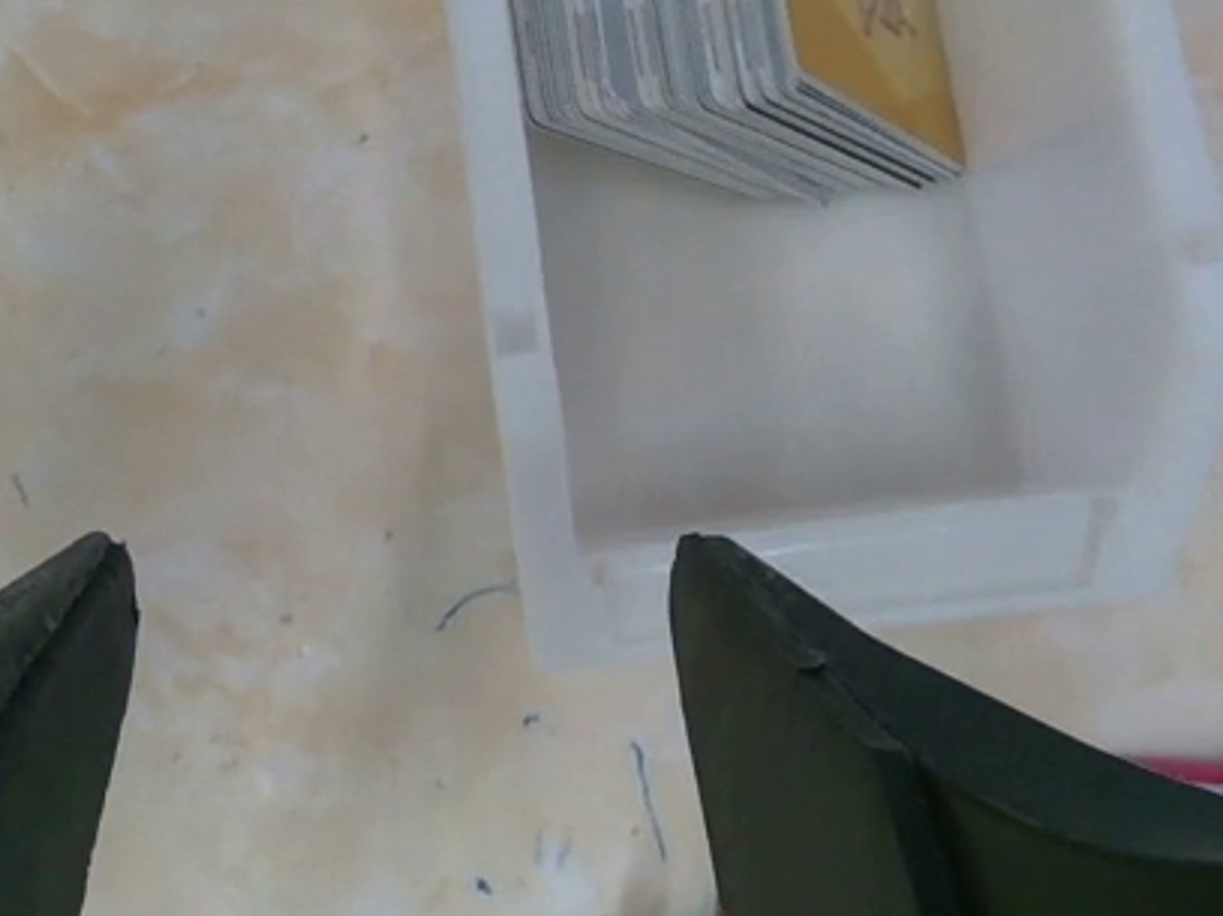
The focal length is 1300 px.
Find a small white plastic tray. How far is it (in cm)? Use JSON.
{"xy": [887, 382], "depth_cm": 28.5}
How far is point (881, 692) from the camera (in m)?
0.096
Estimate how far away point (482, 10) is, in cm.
22.1
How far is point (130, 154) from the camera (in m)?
0.303
